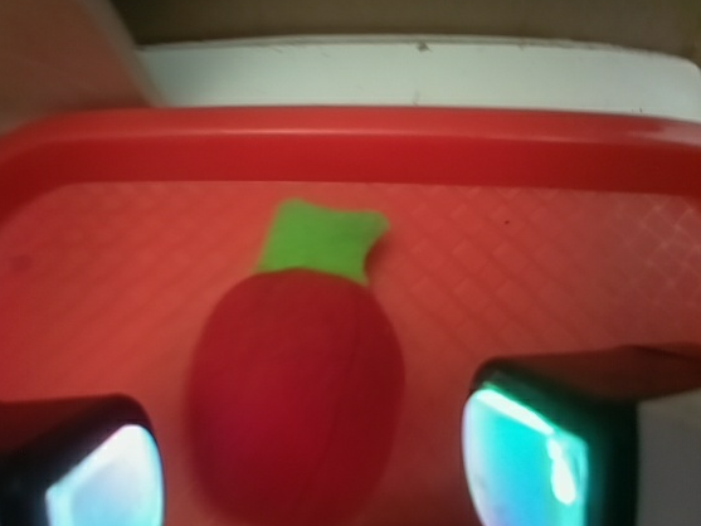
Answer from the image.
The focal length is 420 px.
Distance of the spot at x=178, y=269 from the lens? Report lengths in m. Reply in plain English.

The camera is separated from the spot at x=178, y=269 by 0.129 m.

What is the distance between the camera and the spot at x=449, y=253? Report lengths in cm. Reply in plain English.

Along the camera's viewing axis, the spot at x=449, y=253 is 13.1 cm out.

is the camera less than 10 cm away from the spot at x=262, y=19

No

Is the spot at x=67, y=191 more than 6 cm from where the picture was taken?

Yes

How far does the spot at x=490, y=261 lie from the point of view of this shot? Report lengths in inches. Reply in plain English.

The range from the camera to the spot at x=490, y=261 is 5.1 in.

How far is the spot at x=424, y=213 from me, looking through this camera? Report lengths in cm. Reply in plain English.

Along the camera's viewing axis, the spot at x=424, y=213 is 13.5 cm out.

